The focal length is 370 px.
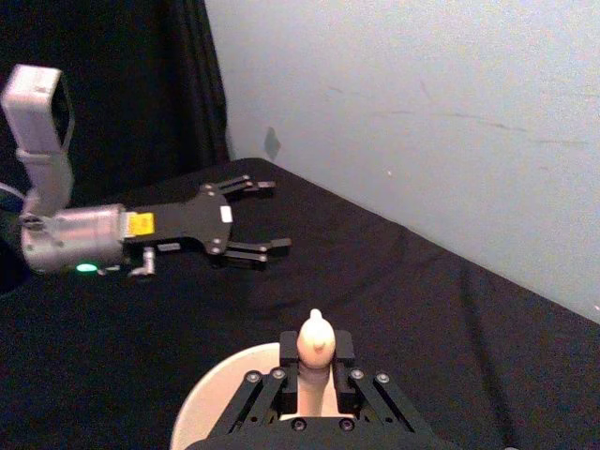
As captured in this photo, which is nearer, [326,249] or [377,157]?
[326,249]

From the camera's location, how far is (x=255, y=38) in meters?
0.711

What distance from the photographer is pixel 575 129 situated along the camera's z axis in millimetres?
335

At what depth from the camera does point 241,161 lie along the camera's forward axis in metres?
0.847

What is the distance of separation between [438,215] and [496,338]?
0.186m

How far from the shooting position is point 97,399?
33.5cm

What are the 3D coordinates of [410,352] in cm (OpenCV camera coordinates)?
(10.9, 12.4, 35.7)

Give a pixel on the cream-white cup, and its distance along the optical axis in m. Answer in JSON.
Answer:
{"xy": [220, 395], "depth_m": 0.272}

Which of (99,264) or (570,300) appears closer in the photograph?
(99,264)

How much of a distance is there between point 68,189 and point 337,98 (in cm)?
42.2

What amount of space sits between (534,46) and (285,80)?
0.432 m

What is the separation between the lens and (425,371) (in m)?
0.339

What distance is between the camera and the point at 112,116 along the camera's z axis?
82.8 cm

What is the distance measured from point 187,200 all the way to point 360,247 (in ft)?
1.191

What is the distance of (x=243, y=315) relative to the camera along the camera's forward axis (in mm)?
422

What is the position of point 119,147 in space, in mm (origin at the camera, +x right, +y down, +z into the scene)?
(-418, -182, 861)

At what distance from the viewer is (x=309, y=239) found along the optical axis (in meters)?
0.546

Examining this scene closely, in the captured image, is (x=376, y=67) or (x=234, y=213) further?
(x=234, y=213)
